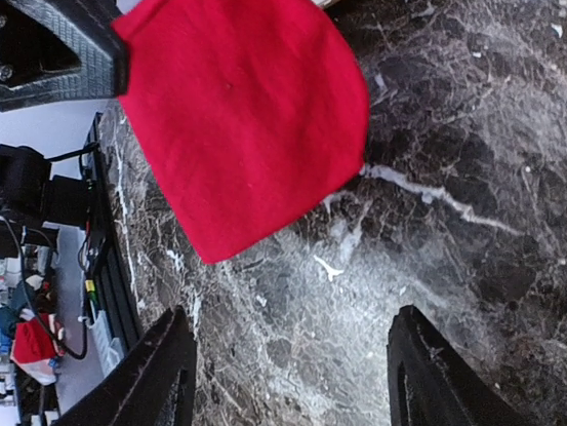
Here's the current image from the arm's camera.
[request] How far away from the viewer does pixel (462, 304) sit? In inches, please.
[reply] 4
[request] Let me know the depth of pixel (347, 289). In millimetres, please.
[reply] 144
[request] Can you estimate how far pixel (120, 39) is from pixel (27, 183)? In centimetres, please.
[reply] 35
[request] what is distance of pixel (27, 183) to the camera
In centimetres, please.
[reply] 32
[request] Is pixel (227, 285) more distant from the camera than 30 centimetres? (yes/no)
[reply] No
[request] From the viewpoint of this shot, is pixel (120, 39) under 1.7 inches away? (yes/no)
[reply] No
